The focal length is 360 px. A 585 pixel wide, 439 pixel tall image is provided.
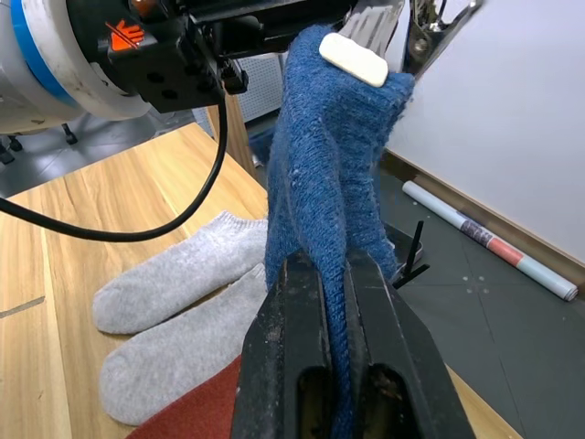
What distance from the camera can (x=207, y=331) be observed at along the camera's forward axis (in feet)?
0.880

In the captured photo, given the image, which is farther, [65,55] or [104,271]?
[104,271]

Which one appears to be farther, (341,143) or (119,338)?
(119,338)

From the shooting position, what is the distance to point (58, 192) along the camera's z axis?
45.9 cm

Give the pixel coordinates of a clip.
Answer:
(420, 44)

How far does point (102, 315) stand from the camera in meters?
0.295

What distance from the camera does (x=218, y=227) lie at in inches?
13.97

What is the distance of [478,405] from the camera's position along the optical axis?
0.220 meters

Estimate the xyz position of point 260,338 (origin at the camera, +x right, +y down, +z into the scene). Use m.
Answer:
(-0.006, 0.022, 0.064)

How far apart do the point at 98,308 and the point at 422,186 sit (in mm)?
1188

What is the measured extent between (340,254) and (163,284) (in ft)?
0.865

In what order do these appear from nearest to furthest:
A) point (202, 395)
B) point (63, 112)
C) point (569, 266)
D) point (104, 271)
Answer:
point (63, 112), point (202, 395), point (104, 271), point (569, 266)

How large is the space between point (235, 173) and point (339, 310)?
37.1cm

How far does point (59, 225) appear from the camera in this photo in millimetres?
147

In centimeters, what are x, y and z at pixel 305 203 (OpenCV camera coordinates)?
(0.3, -0.3, 9.0)

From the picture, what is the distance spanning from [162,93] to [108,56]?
0.071ft

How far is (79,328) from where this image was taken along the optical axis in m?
0.297

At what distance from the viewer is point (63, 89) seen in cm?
13.7
